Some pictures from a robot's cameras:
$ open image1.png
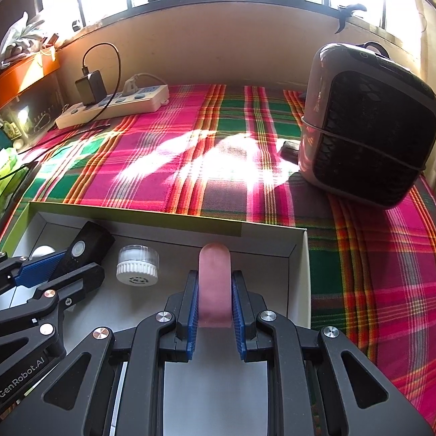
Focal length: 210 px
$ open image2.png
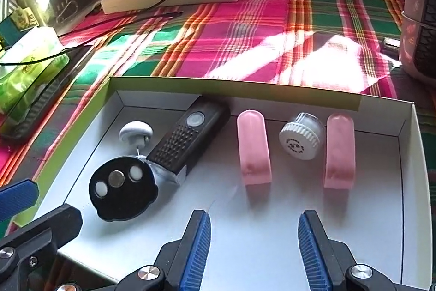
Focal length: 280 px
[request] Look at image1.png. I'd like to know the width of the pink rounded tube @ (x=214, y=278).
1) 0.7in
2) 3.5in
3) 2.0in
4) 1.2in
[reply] 1)
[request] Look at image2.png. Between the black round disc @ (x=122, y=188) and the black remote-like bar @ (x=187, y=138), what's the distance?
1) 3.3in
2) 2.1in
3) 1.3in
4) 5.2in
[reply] 2)
